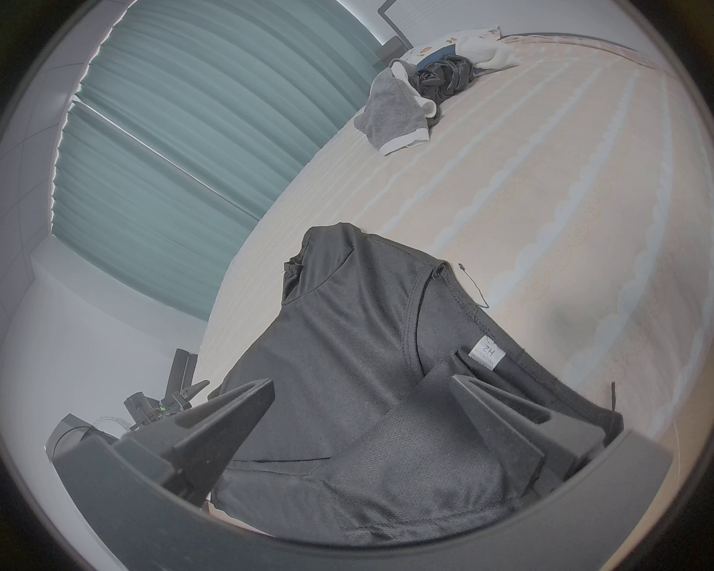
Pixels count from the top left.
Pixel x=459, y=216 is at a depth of 17.5 centimeters.
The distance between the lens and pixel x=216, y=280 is 180.2 centimeters.
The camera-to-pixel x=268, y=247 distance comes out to 62.5 centimeters.
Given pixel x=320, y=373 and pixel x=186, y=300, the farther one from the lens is pixel x=186, y=300.
